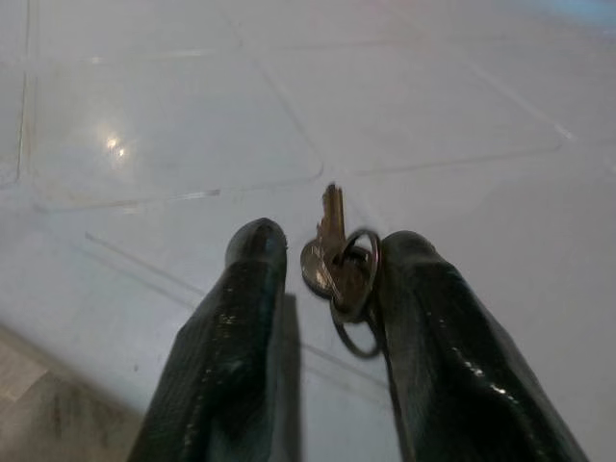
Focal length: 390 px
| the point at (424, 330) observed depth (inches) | 2.8 |
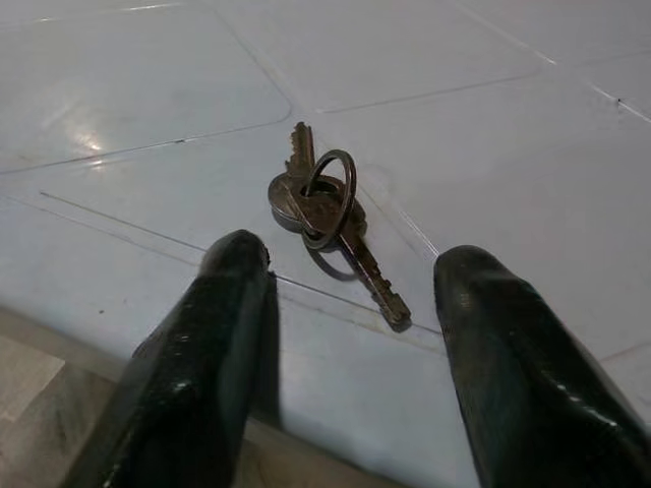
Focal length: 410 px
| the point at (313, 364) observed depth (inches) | 3.6 |
